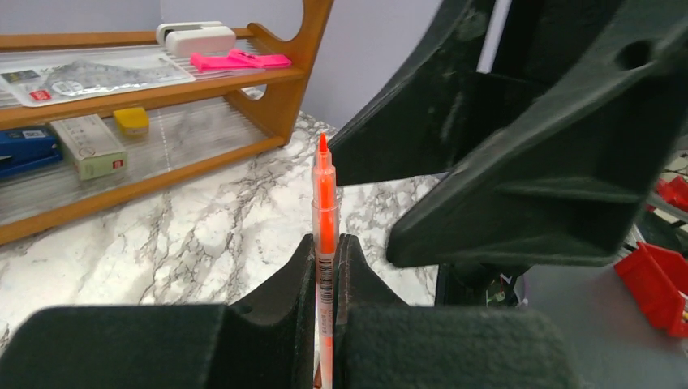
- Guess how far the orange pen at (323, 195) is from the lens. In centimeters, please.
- It's roughly 11.7 centimeters from the lens.
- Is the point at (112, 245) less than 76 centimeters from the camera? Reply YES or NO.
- YES
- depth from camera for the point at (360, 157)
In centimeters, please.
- Maybe 14.7 centimeters.
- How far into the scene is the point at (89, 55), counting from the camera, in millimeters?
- About 400 millimeters.
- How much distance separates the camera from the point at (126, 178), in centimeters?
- 48.5 centimeters or so.
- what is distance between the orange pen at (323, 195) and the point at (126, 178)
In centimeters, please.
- That's roughly 47.5 centimeters.
